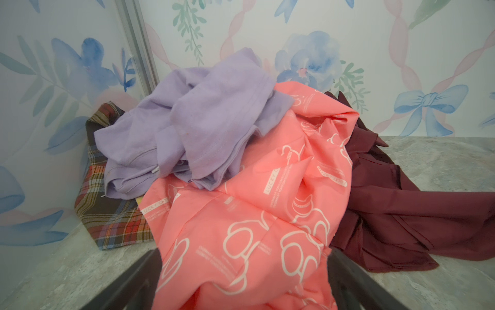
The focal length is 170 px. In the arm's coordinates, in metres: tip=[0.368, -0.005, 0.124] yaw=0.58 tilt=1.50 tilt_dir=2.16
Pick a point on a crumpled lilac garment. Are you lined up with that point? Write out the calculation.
Crumpled lilac garment: pixel (204, 126)
Going straight down, the gripper lands at: (244, 283)
Error right in the picture ~ -0.034 m
Error up in the picture ~ 0.096 m
Picture right, in the arm's axes = (cos(yaw), sin(yaw)) = (cos(0.58), sin(0.58)) = (0.836, 0.548)
Picture up, in the arm's axes = (-sin(yaw), cos(yaw)) = (-0.548, 0.836)
Move = error right * picture right + error up * picture up = -0.034 * (0.836, 0.548) + 0.096 * (-0.548, 0.836) = (-0.081, 0.062) m
Goal = tip + move = (0.368, -0.005) + (-0.081, 0.062) = (0.287, 0.057) m
Length of the move = sqrt((-0.081)**2 + 0.062**2) = 0.102 m
Lined up (within 0.02 m)? 0.102 >= 0.02, so no
